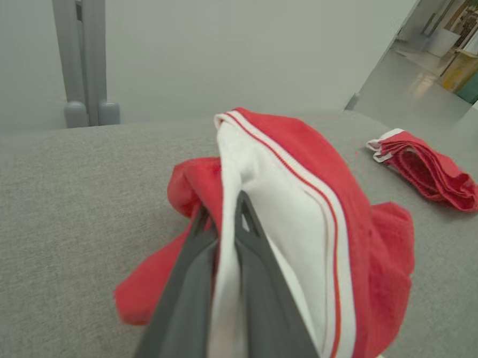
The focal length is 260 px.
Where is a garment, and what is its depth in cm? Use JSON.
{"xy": [429, 169], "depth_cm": 32.5}
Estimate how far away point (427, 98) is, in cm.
227.6
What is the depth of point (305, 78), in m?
0.81
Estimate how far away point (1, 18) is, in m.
0.37
